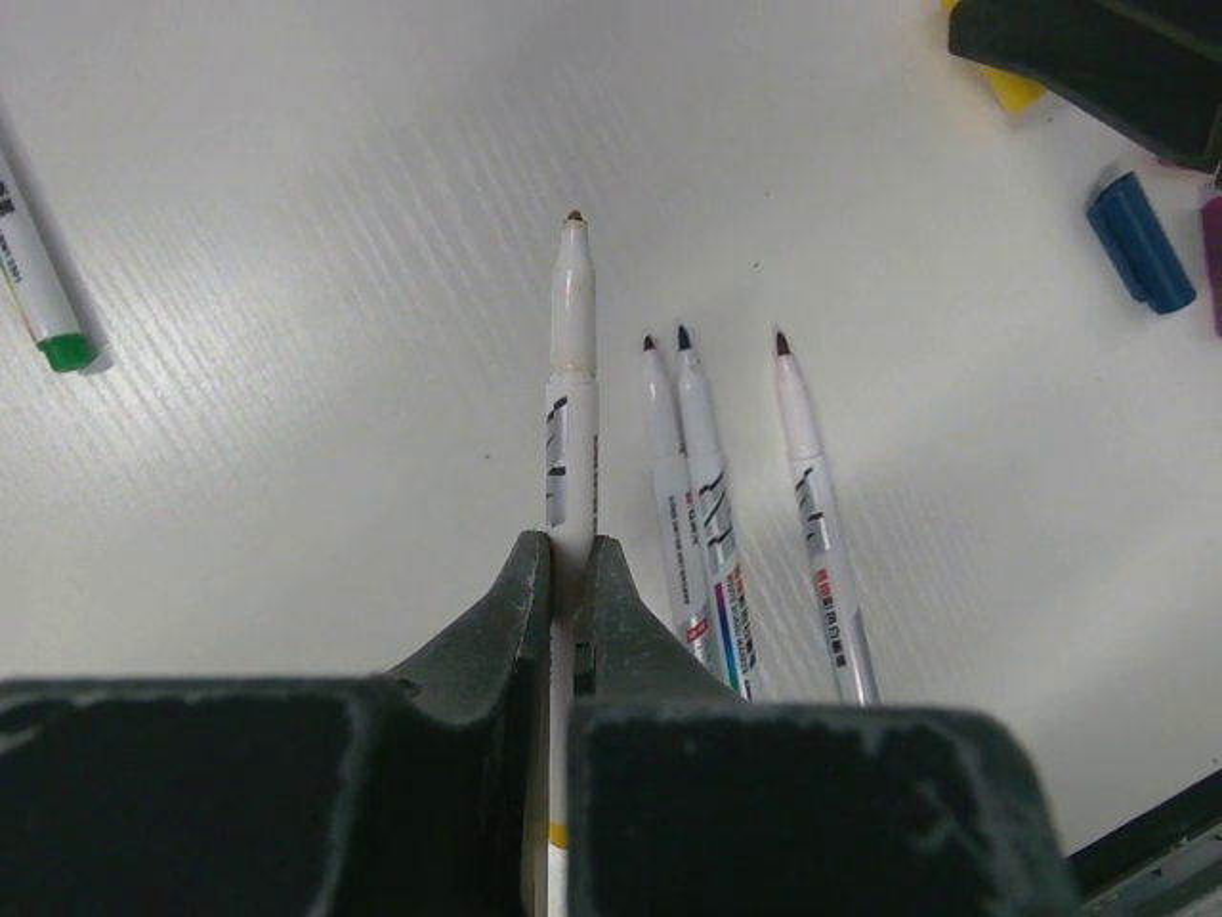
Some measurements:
If one person said the blue cap at pixel x=1121, y=218 is left of the green cap at pixel x=69, y=352 and another said the green cap at pixel x=69, y=352 is left of the blue cap at pixel x=1121, y=218, which claim would be right, the second claim or the first claim? -> The second claim.
If a sideways scanning beam hits the green cap at pixel x=69, y=352 after the blue cap at pixel x=1121, y=218, is it travelling toward the right or left? -> Left.
